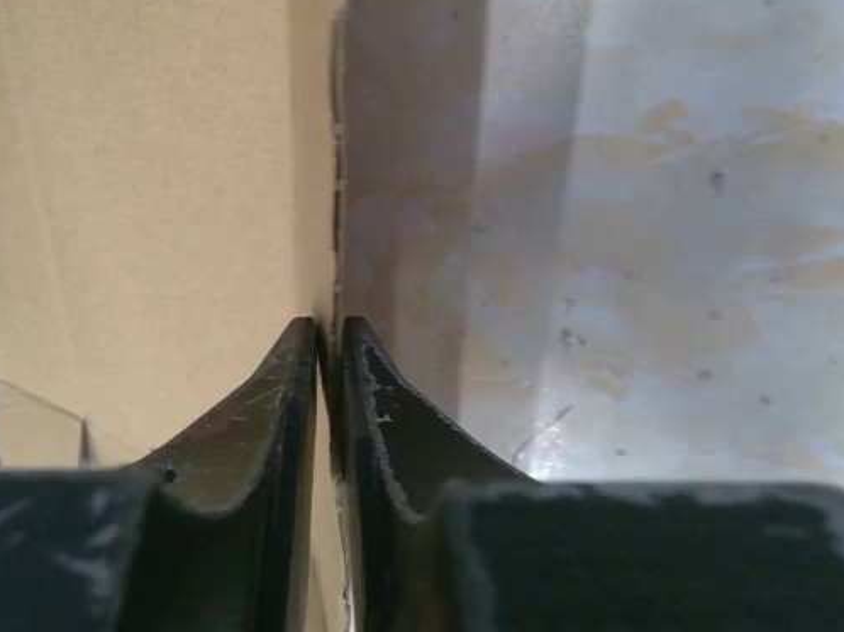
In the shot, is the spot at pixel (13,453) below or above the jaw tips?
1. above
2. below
2. below

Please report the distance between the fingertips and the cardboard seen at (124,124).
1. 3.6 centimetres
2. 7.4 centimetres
2. 7.4 centimetres

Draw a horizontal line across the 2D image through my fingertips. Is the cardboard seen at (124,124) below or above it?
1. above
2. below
1. above

